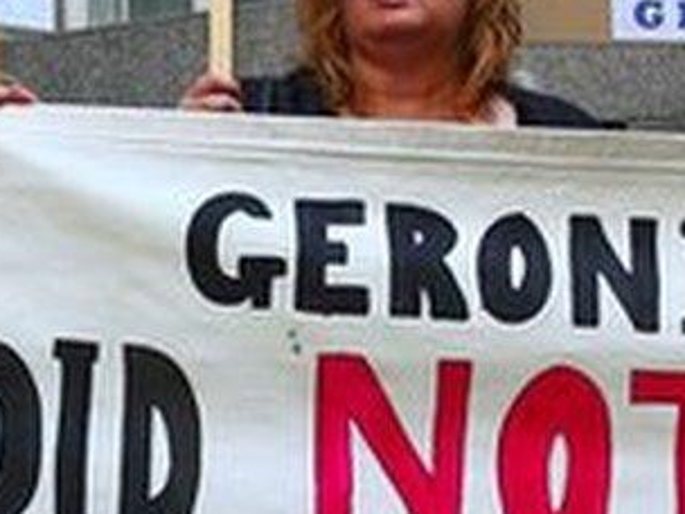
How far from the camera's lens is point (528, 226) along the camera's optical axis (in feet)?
13.6

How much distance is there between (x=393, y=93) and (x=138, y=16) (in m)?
4.09

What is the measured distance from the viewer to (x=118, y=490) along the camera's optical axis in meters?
4.04

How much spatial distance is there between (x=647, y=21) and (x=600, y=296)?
61.7 inches

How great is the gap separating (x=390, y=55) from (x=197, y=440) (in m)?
0.64

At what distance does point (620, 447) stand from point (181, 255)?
61 cm

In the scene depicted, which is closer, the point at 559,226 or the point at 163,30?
the point at 559,226

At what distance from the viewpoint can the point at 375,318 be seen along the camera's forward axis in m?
4.10

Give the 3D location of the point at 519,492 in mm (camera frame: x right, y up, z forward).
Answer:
(224, -299, 4072)

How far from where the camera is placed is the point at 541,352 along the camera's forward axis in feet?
13.5

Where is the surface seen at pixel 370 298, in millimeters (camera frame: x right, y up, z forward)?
(36, -53, 4110)

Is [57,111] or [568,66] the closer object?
[57,111]

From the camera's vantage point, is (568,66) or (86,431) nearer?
(86,431)

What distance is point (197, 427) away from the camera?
4.07m

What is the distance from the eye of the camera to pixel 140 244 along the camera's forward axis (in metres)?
4.11

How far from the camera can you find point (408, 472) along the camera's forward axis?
4068 mm

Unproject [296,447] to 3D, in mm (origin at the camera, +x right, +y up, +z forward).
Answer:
(-58, -241, 4069)

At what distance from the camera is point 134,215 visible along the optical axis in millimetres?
4109

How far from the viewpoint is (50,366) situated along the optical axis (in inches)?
160

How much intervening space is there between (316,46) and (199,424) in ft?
2.10

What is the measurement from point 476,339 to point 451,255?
11 cm
